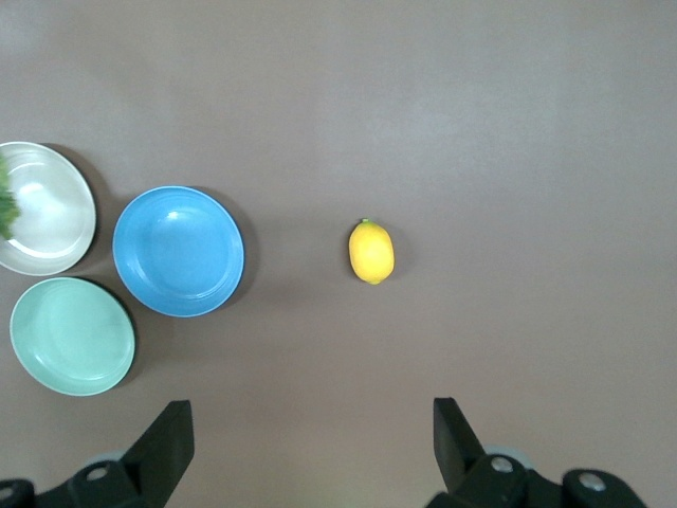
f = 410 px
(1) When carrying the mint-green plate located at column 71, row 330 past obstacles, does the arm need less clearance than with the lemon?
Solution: no
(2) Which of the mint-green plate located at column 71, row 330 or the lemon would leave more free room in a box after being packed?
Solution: the lemon
